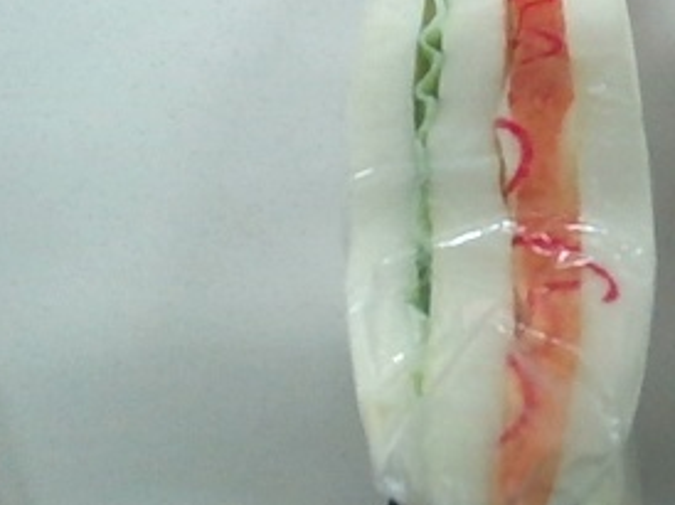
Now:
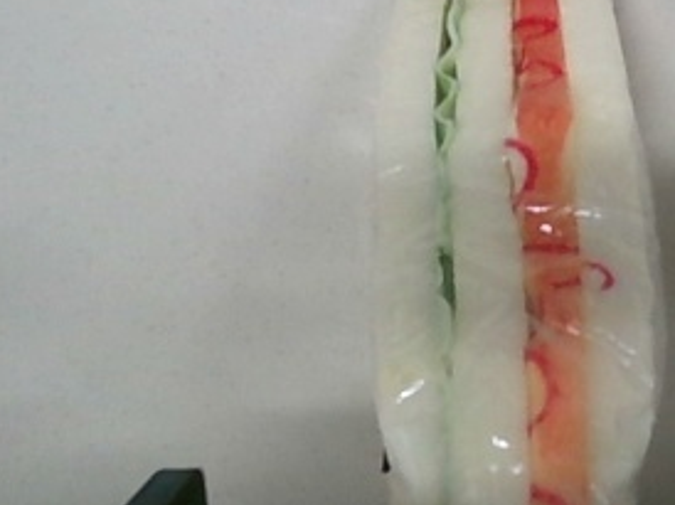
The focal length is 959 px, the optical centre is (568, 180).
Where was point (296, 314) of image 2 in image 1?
[318, 267]
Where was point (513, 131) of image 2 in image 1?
[505, 110]
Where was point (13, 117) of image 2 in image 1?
[47, 96]
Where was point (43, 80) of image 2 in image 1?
[71, 61]
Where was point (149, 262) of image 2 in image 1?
[181, 225]
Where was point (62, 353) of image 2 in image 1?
[110, 308]
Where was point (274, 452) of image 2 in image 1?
[306, 391]
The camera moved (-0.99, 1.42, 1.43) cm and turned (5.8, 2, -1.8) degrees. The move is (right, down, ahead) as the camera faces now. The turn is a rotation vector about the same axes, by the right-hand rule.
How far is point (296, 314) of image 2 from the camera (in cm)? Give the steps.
Same point in image 1: (318, 267)
Lens distortion: small
Without the rotation = (318, 267) rotated by (-5.8, -2, 1.8) degrees = (274, 359)
Disparity in y = 359 - 314 = 45 px
Pixels from centre = 359 - 180 = 179 px
Depth = (focal length × move down - pixels from centre × move ahead) / disparity = (959 × 1.42 - 179 × 1.43) / 45 = (1361.78 - 255.97) / 45 = 1105.81 / 45 = 24.6 cm
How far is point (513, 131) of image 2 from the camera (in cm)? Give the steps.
Same point in image 1: (505, 110)
Lens distortion: small
Without the rotation = (505, 110) rotated by (-5.8, -2, 1.8) degrees = (472, 205)
Disparity in y = 205 - 131 = 74 px
Pixels from centre = 205 - 180 = 25 px
Depth = (focal length × move down - pixels from centre × move ahead) / disparity = (959 × 1.42 - 25 × 1.43) / 74 = (1361.78 - 35.75) / 74 = 1326.03 / 74 = 17.9 cm
